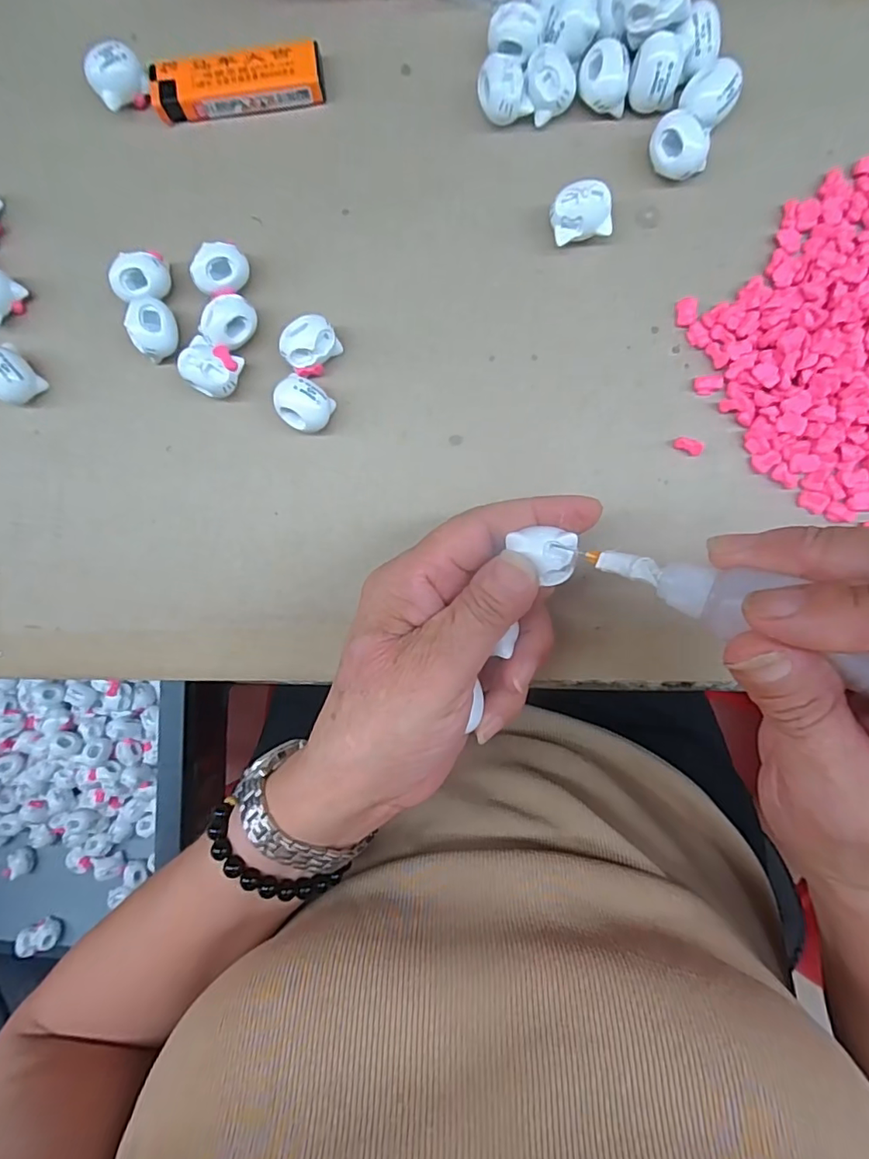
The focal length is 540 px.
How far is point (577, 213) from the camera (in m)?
0.231
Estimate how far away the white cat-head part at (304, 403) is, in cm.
24.9
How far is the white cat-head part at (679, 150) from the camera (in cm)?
23.7
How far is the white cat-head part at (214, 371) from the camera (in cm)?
25.3
